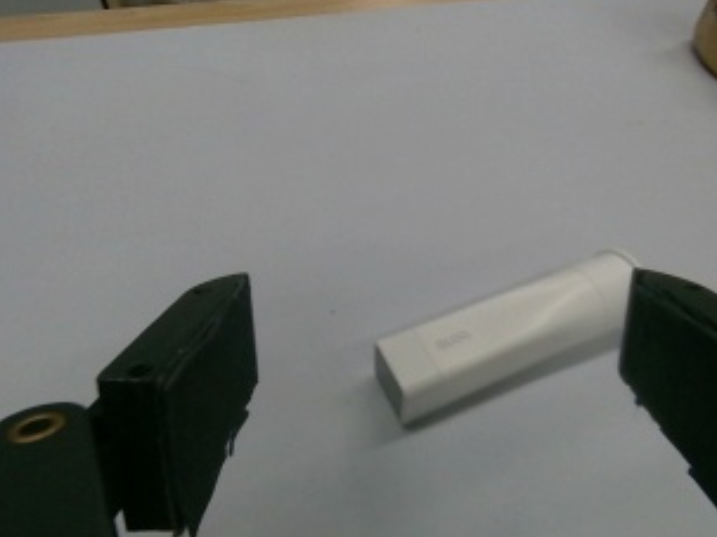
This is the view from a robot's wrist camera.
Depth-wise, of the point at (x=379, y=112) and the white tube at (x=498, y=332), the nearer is the white tube at (x=498, y=332).
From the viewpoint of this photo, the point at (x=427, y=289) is 18.6 cm away.
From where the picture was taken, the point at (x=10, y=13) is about 111.7 cm away.
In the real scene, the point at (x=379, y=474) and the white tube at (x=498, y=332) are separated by 5.3 cm, point to point.
